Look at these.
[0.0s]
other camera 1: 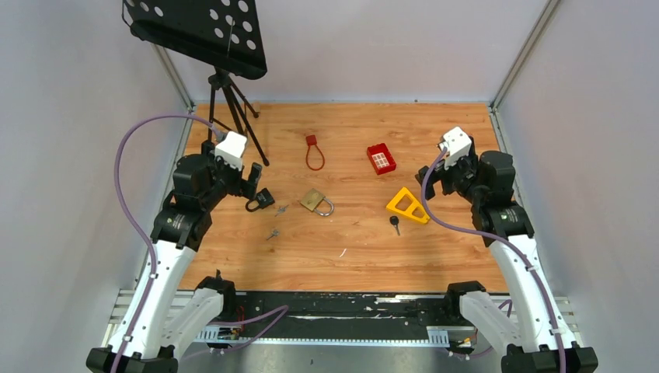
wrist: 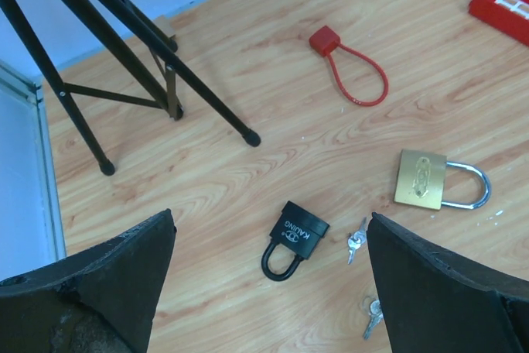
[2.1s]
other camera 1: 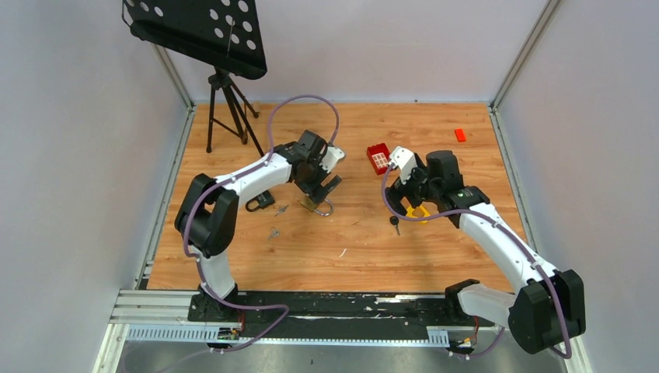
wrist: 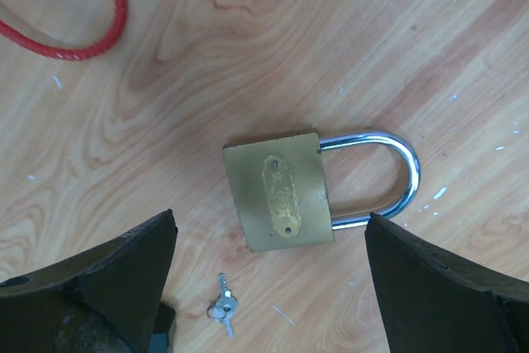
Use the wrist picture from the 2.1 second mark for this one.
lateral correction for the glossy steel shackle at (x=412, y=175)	right
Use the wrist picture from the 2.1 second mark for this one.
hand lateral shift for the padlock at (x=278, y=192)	right by 0.4 cm
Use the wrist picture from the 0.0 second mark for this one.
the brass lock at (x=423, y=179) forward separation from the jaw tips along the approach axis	16.1 cm
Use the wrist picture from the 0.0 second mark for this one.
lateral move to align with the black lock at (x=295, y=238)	right by 2.6 cm
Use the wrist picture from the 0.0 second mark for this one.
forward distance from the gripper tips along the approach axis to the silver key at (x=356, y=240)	10.9 cm
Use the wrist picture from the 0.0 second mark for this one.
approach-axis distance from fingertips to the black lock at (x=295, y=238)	10.5 cm
